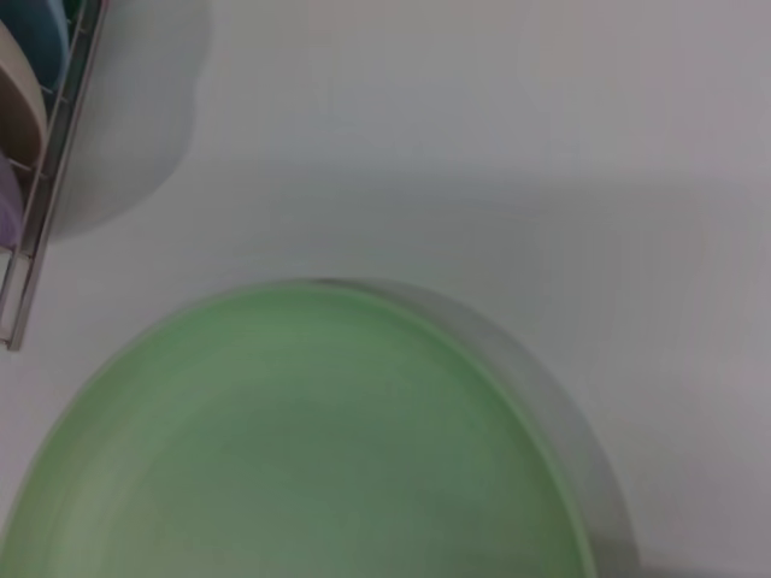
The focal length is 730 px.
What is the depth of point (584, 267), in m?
0.238
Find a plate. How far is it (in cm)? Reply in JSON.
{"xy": [293, 430], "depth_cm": 24.2}
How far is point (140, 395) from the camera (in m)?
0.259
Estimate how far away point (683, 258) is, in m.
0.229
